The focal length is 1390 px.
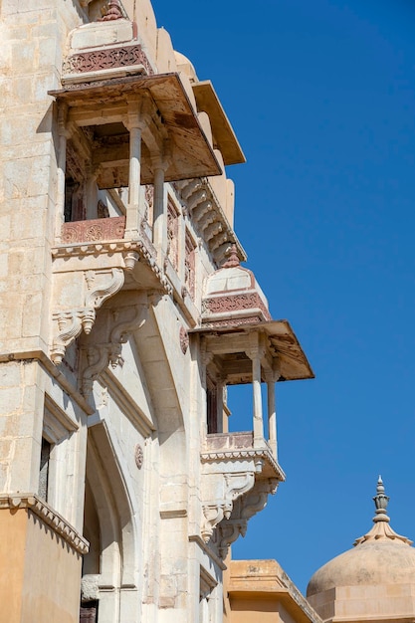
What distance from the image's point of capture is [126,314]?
15.1 m

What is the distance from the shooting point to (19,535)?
12.6 m

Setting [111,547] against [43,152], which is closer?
[43,152]

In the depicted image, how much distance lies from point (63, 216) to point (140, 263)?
3.20 ft

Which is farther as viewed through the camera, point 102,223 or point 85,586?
point 85,586

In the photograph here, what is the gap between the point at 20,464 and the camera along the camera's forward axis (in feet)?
42.4

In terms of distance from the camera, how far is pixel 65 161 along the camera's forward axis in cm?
1491

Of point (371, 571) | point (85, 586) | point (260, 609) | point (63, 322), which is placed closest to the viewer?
point (63, 322)

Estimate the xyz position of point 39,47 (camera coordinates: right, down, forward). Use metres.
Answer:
(-1.83, -2.87, 15.05)

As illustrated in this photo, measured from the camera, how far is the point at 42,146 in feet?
47.7

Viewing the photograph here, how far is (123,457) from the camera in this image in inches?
680

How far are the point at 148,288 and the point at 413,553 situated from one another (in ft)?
54.5

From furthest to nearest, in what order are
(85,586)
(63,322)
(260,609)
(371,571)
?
(371,571), (260,609), (85,586), (63,322)

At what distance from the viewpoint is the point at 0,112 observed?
585 inches

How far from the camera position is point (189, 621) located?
17844mm

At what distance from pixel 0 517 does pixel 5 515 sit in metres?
0.05

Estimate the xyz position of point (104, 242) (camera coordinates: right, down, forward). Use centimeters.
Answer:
(-104, -70, 1406)

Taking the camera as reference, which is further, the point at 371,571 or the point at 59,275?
the point at 371,571

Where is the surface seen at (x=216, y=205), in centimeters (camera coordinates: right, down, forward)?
(13, -159, 2084)

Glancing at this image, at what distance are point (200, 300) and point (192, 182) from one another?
5.56ft

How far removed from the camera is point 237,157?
75.2 ft

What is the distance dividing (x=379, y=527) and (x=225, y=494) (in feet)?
42.1

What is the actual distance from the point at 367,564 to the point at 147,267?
16.5m
